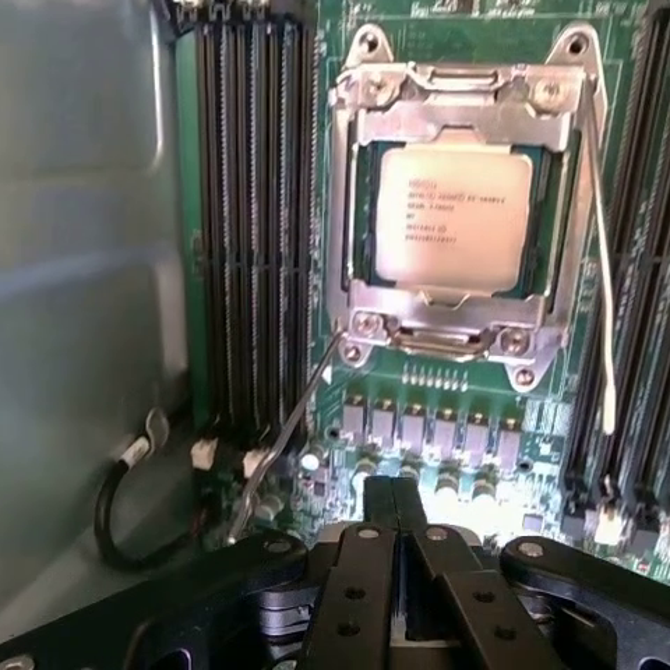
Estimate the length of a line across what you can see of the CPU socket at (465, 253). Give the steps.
Physical size ≈ 8.6 cm
Opposite edges: (465, 360), (467, 64)
Apparent size = √((467 - 465)² + (360 - 64)²) = 296 px
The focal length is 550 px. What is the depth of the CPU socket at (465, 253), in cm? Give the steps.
Depth = focal length × physical size / apparent size = 550 × 8.6 / 296 = 16.0 cm
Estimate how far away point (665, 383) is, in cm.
16.3
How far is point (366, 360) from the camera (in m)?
0.190
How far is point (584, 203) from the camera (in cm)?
15.5
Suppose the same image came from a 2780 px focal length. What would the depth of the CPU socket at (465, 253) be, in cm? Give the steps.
Depth = focal length × physical size / apparent size = 2780 × 8.6 / 296 = 80.8 cm
